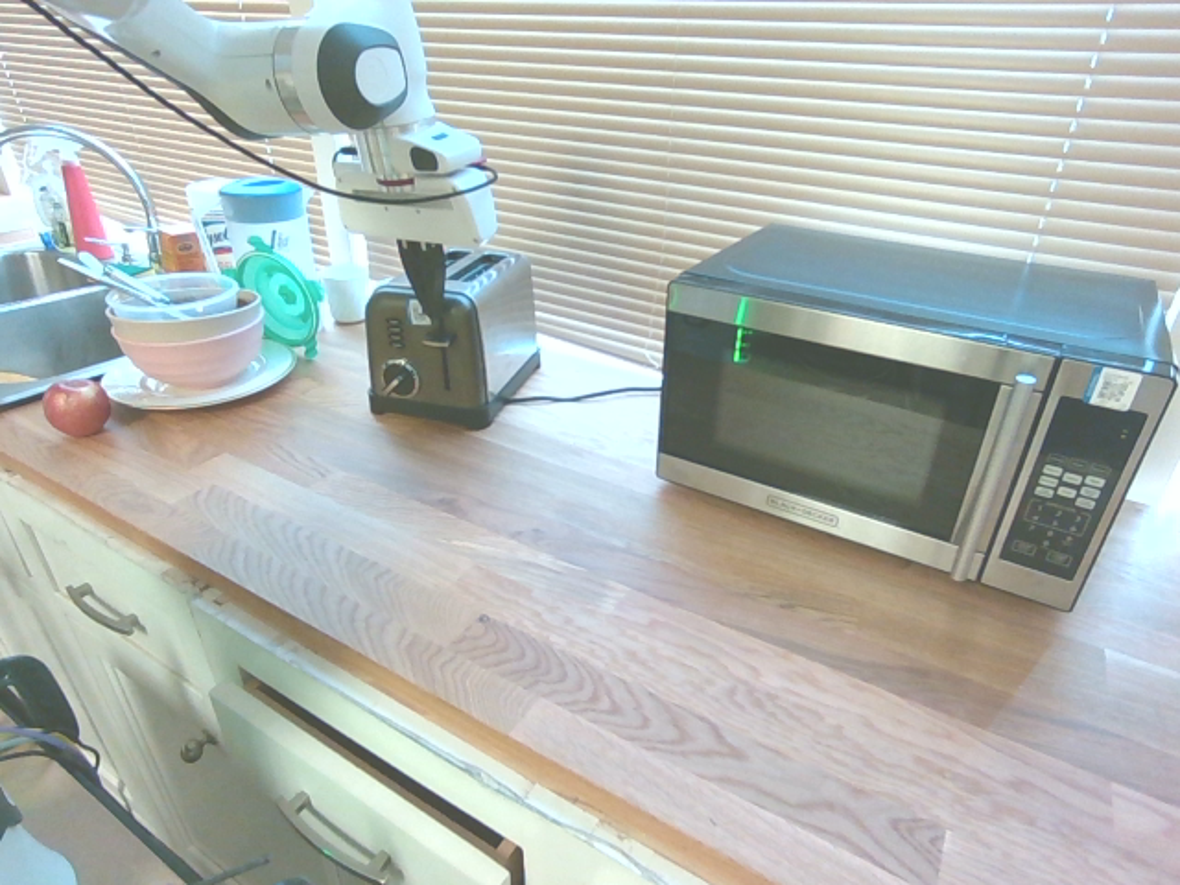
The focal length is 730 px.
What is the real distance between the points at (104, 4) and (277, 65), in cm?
17.6
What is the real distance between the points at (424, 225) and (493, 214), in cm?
7.9
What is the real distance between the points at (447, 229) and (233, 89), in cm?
22.6
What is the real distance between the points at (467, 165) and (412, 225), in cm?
10.2
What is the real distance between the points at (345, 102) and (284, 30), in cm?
7.5
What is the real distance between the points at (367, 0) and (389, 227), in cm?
22.6
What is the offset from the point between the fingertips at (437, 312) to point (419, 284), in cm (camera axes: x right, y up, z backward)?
-1.6, 2.8, 2.5
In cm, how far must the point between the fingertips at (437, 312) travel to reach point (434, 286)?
4.2
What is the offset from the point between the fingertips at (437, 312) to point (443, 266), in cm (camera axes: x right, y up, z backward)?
1.4, 4.6, 3.8
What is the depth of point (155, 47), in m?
0.57
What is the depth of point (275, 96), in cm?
63.2
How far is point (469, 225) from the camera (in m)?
0.76
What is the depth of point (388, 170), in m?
0.74
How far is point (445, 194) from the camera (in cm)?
75.4
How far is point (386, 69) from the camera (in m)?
0.65
